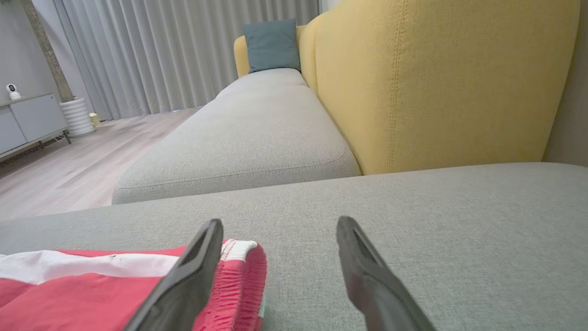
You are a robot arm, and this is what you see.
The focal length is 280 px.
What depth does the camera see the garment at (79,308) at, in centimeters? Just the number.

18.7

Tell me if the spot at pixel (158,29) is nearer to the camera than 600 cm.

Yes.

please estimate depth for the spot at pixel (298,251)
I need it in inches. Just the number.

9.8

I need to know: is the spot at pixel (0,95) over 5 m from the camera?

No.

